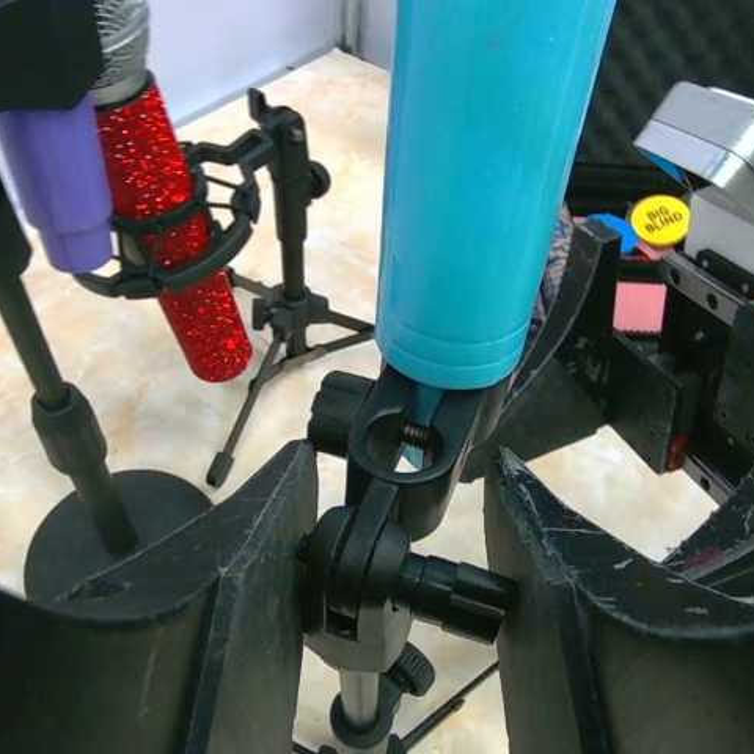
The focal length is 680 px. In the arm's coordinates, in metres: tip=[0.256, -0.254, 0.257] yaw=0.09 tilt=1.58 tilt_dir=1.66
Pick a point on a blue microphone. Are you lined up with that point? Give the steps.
Blue microphone: at (495, 66)
Where the gripper would land, going straight down: (397, 465)
Offset right in the image ≈ 0.009 m
Offset up in the image ≈ 0.015 m
Image right, in the arm's axes = (cos(yaw), sin(yaw)) = (cos(0.09), sin(0.09)) = (0.996, 0.090)
Image up, in the arm's axes = (-sin(yaw), cos(yaw)) = (-0.090, 0.996)
Move = offset right · image right + offset up · image up = 0.009 · (0.996, 0.090) + 0.015 · (-0.090, 0.996) = (0.008, 0.016) m
Target = tip + move = (0.256, -0.254) + (0.008, 0.016) = (0.264, -0.238) m
Distance to move = √(0.008² + 0.016²) = 0.018 m
Lined up (within 0.02 m)? 0.018 < 0.02, so yes
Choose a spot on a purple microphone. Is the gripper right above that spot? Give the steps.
Purple microphone: at (51, 137)
Where the gripper would land, going straight down: (397, 465)
Offset right in the image ≈ -0.115 m
Offset up in the image ≈ 0.121 m
Image right, in the arm's axes = (cos(yaw), sin(yaw)) = (cos(0.09), sin(0.09)) = (0.996, 0.090)
Image up, in the arm's axes = (-sin(yaw), cos(yaw)) = (-0.090, 0.996)
Move = offset right · image right + offset up · image up = -0.115 · (0.996, 0.090) + 0.121 · (-0.090, 0.996) = (-0.125, 0.110) m
Target = tip + move = (0.256, -0.254) + (-0.125, 0.110) = (0.131, -0.144) m
Distance to move = √((-0.125)² + 0.110²) = 0.167 m
Lined up (within 0.02 m)? 0.167 ≥ 0.02, so no
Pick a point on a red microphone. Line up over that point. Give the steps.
Red microphone: at (148, 165)
Where the gripper would land, going straight down: (397, 465)
Offset right in the image ≈ -0.106 m
Offset up in the image ≈ 0.177 m
Image right, in the arm's axes = (cos(yaw), sin(yaw)) = (cos(0.09), sin(0.09)) = (0.996, 0.090)
Image up, in the arm's axes = (-sin(yaw), cos(yaw)) = (-0.090, 0.996)
Move = offset right · image right + offset up · image up = -0.106 · (0.996, 0.090) + 0.177 · (-0.090, 0.996) = (-0.122, 0.167) m
Target = tip + move = (0.256, -0.254) + (-0.122, 0.167) = (0.134, -0.087) m
Distance to move = √((-0.122)² + 0.167²) = 0.207 m
Lined up already (within 0.02 m)? 0.207 ≥ 0.02, so no
